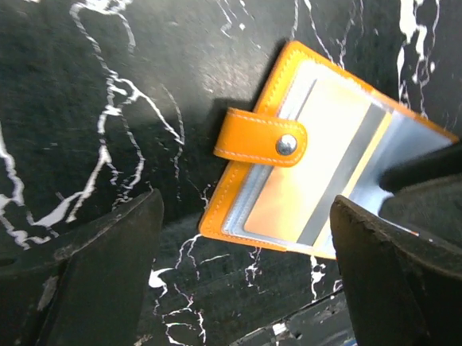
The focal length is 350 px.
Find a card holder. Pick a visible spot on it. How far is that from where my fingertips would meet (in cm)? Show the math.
Where the fingertips would meet: pixel (243, 199), depth: about 14.9 cm
Card holder: pixel (326, 131), depth: about 17.3 cm
Ahead = object depth - fingertip depth = 17.3 - 14.9 = 2.4 cm
Right of the fingertips: about 4.1 cm
Down from the fingertips: about -3.1 cm
Total distance = sqrt(ahead^2 + right^2 + down^2) = sqrt(2.4^2 + 4.1^2 + (-3.1)^2) = 5.7 cm
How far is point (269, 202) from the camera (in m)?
0.175
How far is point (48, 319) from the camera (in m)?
0.066
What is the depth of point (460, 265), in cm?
7.4
